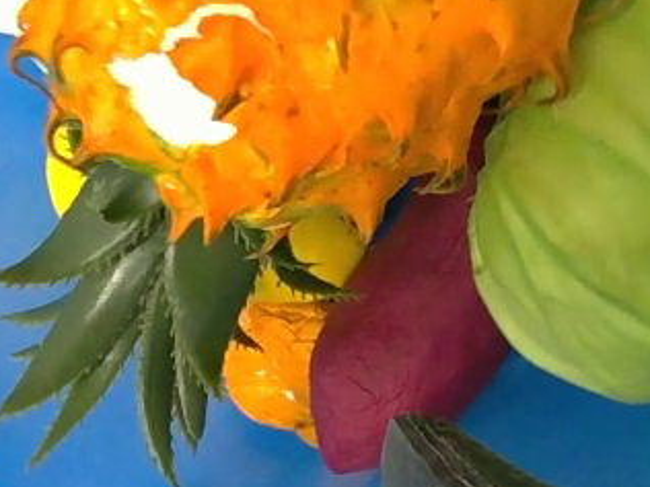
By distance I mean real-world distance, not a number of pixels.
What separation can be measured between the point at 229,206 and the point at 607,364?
0.272 ft

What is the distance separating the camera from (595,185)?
6.33 inches

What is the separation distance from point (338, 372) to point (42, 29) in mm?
139

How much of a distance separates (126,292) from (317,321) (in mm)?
101

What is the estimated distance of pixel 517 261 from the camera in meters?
0.182

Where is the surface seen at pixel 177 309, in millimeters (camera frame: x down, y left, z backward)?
(14, 32, -193)

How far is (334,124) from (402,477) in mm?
55

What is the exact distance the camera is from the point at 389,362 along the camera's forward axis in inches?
9.70

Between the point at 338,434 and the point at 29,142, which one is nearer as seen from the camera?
the point at 338,434

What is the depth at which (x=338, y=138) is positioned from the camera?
14.5 cm

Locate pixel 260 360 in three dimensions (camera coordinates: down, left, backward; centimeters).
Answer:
(4.1, 2.3, -31.1)

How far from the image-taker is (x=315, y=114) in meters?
0.141

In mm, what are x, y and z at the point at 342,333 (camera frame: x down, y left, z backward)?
(26, -4, -255)

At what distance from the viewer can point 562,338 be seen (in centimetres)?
18.6

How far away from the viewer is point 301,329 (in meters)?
0.296

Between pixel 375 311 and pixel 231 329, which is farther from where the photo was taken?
pixel 375 311

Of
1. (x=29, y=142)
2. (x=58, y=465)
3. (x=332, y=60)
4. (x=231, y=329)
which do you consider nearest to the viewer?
(x=332, y=60)

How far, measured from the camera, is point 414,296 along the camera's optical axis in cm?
24.4

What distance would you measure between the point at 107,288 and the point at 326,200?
6.9 cm

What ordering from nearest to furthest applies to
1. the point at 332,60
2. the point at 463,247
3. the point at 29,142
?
the point at 332,60
the point at 463,247
the point at 29,142

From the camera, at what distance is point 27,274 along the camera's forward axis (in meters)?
0.192

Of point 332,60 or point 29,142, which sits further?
point 29,142

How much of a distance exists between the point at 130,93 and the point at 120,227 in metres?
0.052
